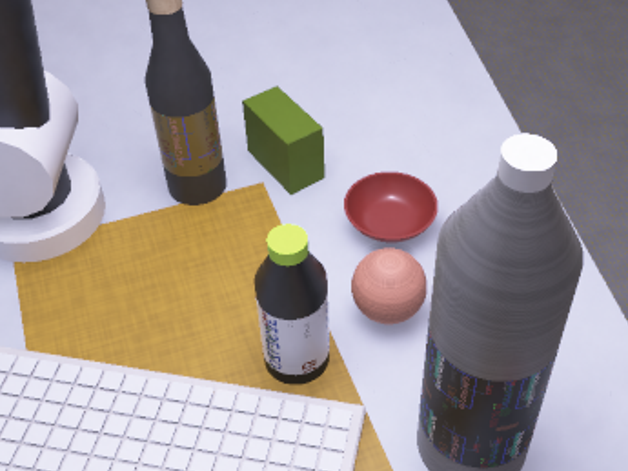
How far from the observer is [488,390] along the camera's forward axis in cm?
55.0

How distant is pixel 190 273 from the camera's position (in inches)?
31.88

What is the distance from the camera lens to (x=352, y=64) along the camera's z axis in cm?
102.5

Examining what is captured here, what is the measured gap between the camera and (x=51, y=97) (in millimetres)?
785

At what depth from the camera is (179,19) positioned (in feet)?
2.40

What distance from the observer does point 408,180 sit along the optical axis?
0.86m

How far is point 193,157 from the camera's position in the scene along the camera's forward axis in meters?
0.82

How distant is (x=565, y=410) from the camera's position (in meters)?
0.70

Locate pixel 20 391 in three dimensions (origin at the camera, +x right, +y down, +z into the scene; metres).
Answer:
(-0.236, 0.126, 0.710)

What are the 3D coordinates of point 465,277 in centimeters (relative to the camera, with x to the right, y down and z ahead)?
(8.7, 2.4, 49.2)
